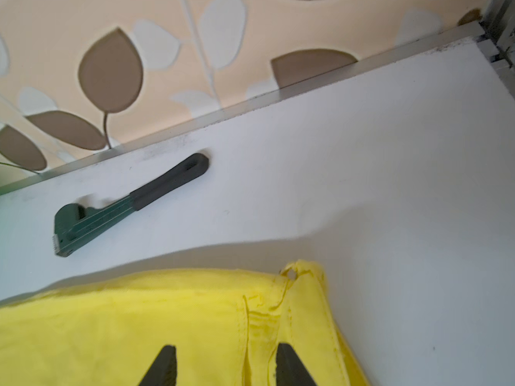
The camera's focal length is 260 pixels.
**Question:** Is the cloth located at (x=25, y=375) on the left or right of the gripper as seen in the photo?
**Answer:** Left

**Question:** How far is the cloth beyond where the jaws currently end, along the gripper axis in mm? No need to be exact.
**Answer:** 126 millimetres

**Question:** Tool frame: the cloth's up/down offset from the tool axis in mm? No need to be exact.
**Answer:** 201 millimetres down

